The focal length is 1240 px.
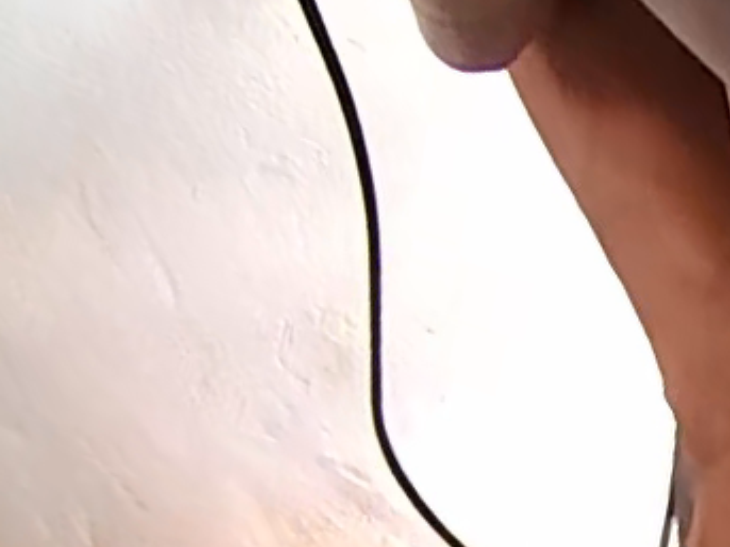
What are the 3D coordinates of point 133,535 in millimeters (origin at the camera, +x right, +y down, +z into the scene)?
(-333, 378, 1844)

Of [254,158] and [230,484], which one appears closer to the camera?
[254,158]

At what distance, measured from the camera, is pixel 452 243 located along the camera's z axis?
5.443 ft

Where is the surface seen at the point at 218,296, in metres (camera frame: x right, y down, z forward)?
(-0.198, 0.031, 1.704)

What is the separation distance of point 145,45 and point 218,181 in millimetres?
202

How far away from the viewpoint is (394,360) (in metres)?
1.632

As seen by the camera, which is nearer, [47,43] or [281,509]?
[47,43]

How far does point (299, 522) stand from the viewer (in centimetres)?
176.9

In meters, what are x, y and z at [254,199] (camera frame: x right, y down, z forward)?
(-0.143, -0.097, 1.619)

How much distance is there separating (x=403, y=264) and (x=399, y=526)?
0.365 metres

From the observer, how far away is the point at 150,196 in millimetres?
1654

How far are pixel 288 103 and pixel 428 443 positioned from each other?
48.9cm

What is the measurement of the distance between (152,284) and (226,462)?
284 millimetres

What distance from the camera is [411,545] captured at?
171.8cm

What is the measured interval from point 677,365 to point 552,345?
137.7cm

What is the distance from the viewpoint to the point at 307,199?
1.636 metres

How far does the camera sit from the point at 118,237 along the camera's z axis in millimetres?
1663

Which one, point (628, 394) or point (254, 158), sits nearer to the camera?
point (254, 158)

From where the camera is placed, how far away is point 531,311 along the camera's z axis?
172.1cm

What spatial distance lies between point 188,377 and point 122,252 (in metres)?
0.209

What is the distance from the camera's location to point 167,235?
1673mm
